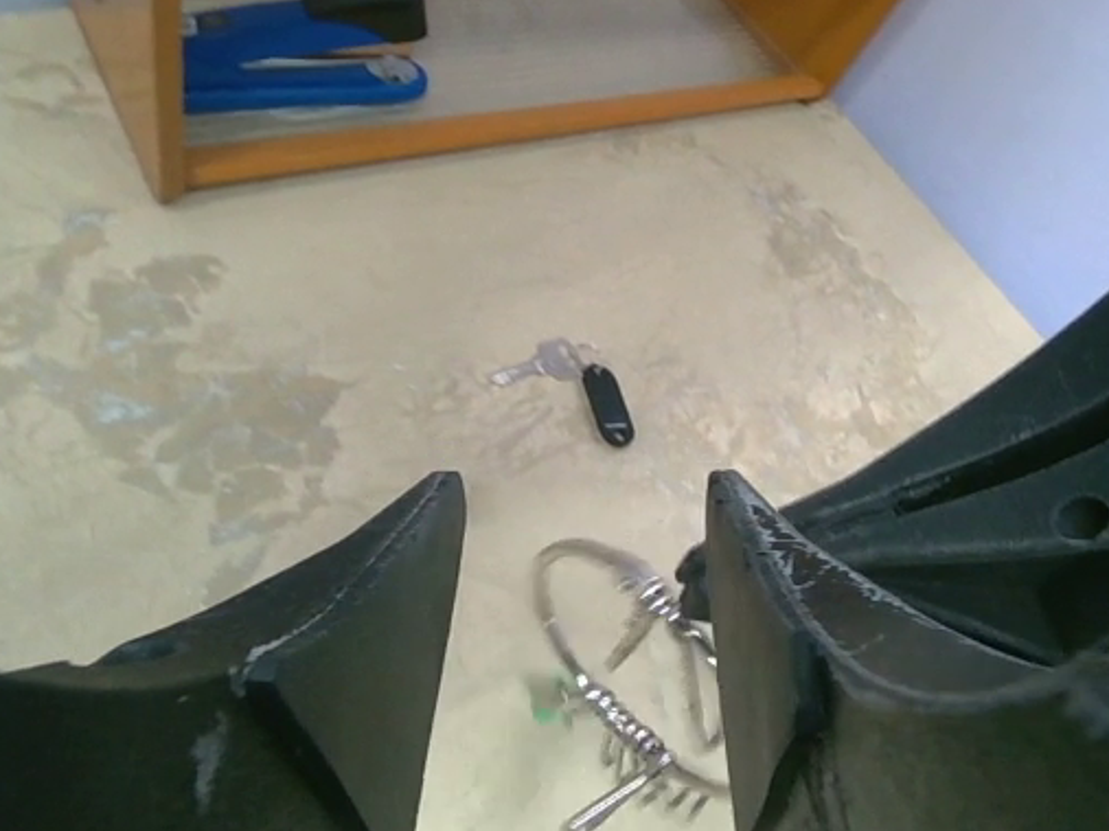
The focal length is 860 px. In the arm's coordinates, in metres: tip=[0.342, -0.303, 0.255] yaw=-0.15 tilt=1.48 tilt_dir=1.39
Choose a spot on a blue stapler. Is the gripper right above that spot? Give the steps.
Blue stapler: pixel (253, 55)
Spot straight below the gripper: (377, 761)
Error right in the image: about -0.125 m
Error up in the image: about 0.318 m
Image right, in the arm's axes = (cos(yaw), sin(yaw)) = (cos(-0.15), sin(-0.15)) = (0.989, -0.149)
Image up, in the arm's axes = (-sin(yaw), cos(yaw)) = (0.149, 0.989)
Move = error right * image right + error up * image up = -0.125 * (0.989, -0.149) + 0.318 * (0.149, 0.989) = (-0.076, 0.333) m
New position = tip + move = (0.342, -0.303) + (-0.076, 0.333) = (0.266, 0.030) m
Distance to move = sqrt((-0.076)^2 + 0.333^2) = 0.342 m
Lined up (within 0.02 m)? 0.342 >= 0.02, so no
